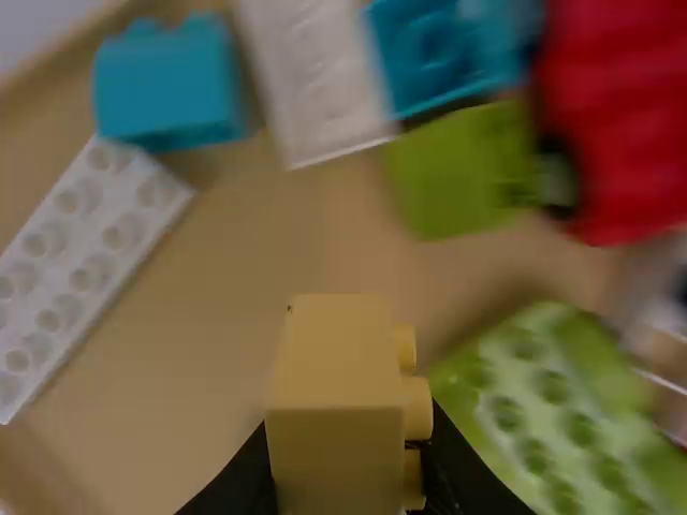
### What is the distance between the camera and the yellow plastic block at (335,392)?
The camera is 62 mm from the yellow plastic block at (335,392).

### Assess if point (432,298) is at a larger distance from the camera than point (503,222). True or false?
True.

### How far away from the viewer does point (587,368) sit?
That's 129 mm.

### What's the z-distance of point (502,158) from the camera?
About 125 mm from the camera.

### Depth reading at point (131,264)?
Roughly 148 mm from the viewpoint.

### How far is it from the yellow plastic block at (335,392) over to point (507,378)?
I get 87 mm.

